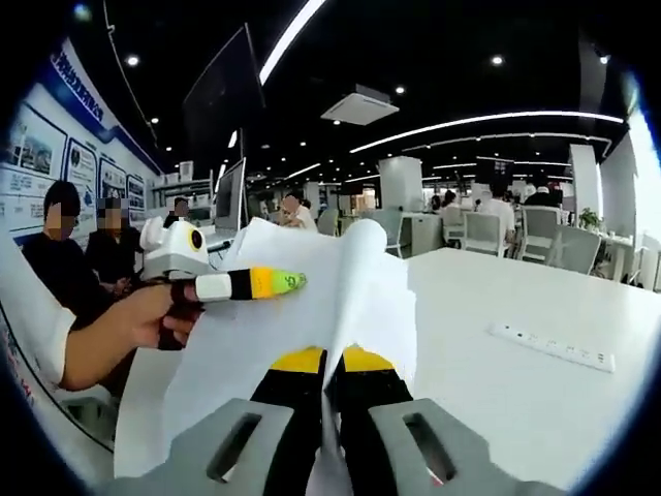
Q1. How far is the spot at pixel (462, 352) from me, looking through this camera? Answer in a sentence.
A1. From the lens, the spot at pixel (462, 352) is about 25.8cm away.

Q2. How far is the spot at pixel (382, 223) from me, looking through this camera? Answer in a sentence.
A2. From the lens, the spot at pixel (382, 223) is about 247.8cm away.

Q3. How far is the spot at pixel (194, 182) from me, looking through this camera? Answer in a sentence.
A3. From the lens, the spot at pixel (194, 182) is about 385.2cm away.

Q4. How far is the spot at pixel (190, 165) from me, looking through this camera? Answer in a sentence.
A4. From the lens, the spot at pixel (190, 165) is about 373.2cm away.

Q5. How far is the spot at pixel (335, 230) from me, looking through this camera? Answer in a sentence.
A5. From the lens, the spot at pixel (335, 230) is about 285.0cm away.

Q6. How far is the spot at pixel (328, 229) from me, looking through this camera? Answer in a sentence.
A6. From the lens, the spot at pixel (328, 229) is about 291.9cm away.

